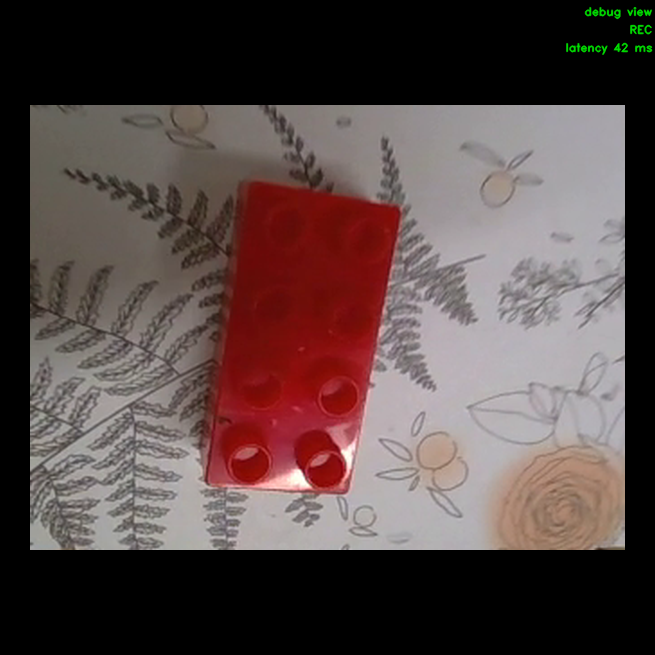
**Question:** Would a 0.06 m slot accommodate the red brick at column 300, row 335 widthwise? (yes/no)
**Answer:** Yes

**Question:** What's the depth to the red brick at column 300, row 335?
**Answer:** 0.142 m

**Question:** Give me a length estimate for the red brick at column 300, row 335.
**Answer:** 0.063 m

